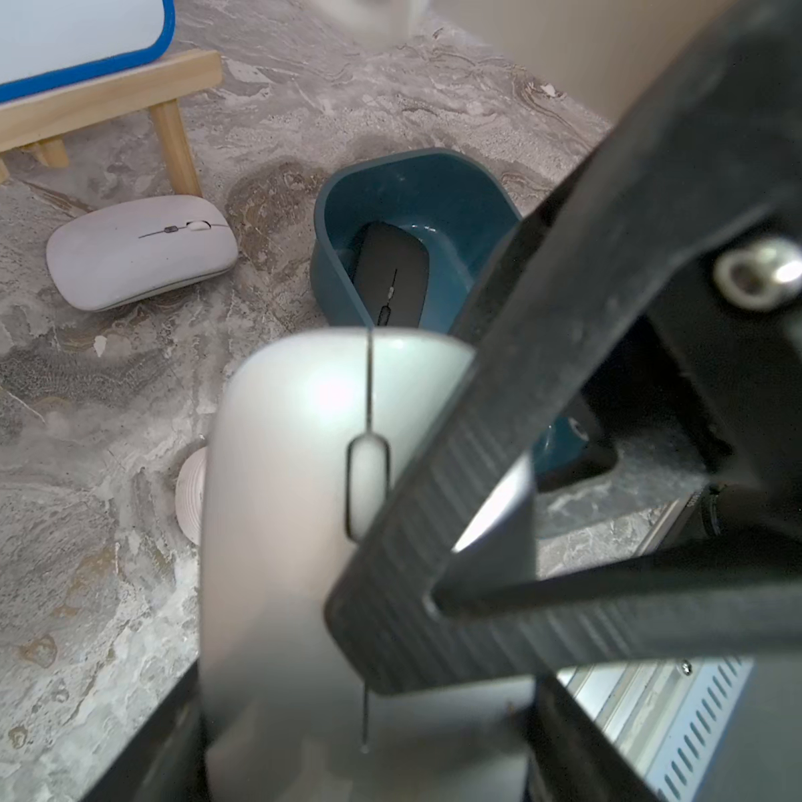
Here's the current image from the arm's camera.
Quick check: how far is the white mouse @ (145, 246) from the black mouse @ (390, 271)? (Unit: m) 0.161
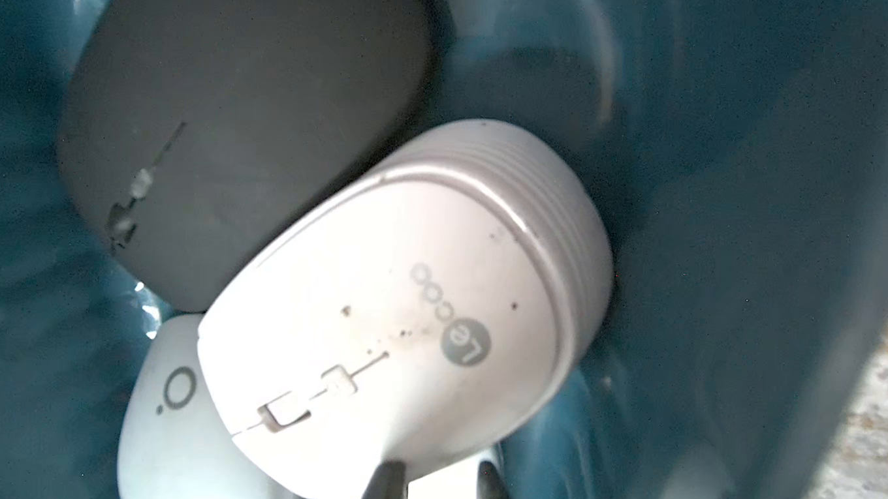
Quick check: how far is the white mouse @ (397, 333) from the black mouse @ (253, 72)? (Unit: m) 0.058
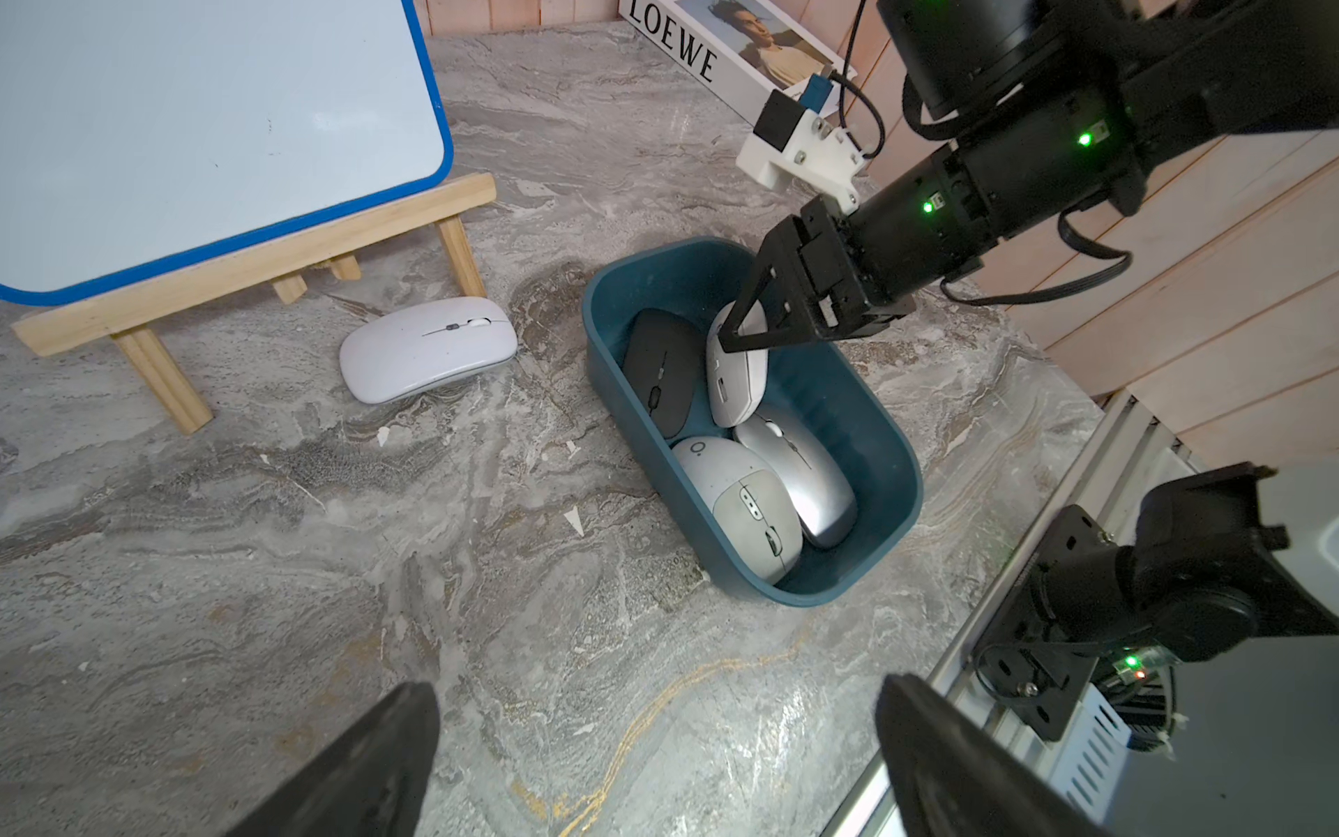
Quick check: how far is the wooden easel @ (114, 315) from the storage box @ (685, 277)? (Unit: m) 0.315
